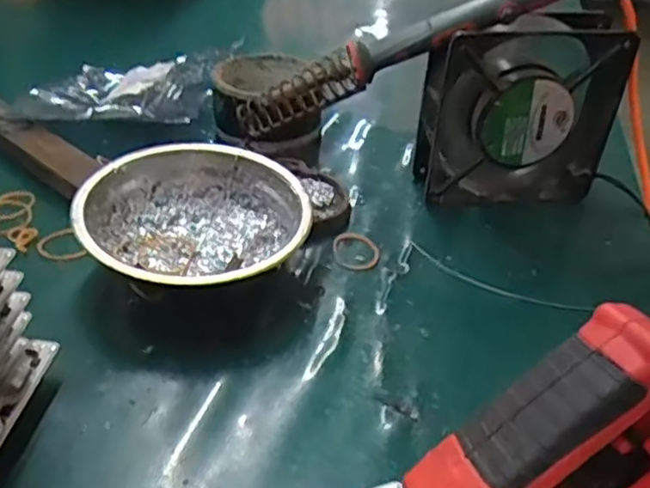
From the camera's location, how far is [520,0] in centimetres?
40.1

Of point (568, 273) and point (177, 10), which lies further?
point (177, 10)

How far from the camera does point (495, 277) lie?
39.3cm

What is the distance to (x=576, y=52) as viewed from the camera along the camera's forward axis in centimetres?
43.0

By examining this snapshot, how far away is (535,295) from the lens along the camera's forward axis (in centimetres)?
38.4

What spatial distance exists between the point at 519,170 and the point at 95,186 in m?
0.273

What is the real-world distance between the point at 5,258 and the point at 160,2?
681 mm

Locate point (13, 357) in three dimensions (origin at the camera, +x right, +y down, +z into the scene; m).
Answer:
(-0.144, 0.053, 0.307)

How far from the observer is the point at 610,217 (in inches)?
17.86

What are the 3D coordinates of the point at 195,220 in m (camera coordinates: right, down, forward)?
(-0.080, -0.015, 0.411)

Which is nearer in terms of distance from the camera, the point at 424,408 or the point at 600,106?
the point at 424,408

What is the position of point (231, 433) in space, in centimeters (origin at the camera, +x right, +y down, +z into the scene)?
(-4.2, 8.5, 30.0)

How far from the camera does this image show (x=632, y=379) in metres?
0.160

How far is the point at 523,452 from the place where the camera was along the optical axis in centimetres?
16.5

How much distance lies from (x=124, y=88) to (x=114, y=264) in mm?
252

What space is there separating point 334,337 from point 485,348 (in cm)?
8.0

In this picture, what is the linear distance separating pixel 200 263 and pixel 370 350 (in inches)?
4.21

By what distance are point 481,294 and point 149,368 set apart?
0.615ft

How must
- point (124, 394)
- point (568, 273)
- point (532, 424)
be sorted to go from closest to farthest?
point (532, 424)
point (124, 394)
point (568, 273)

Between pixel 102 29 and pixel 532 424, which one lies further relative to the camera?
pixel 102 29

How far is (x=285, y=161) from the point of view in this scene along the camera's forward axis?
49.8cm

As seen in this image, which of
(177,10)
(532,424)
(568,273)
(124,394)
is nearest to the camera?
(532,424)

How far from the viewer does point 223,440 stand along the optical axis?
0.978ft
